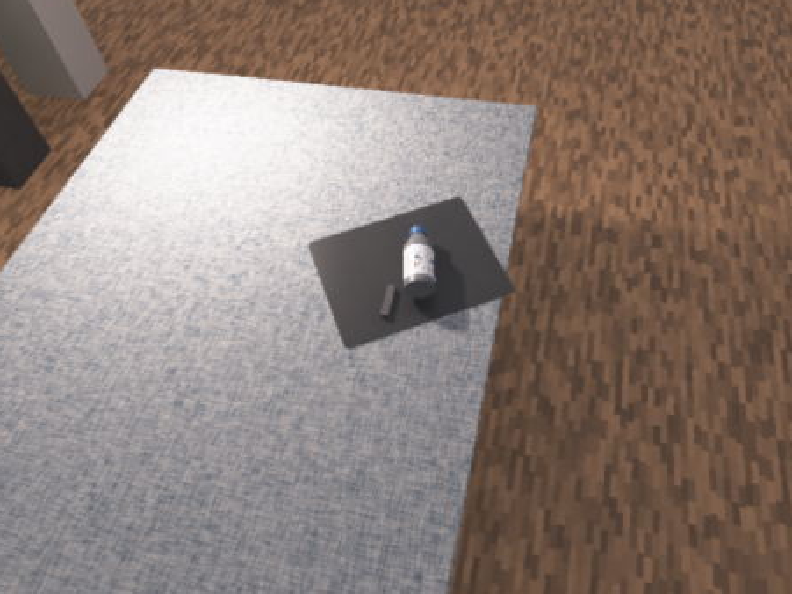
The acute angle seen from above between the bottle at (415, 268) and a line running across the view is 89°.
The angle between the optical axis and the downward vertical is 36°.
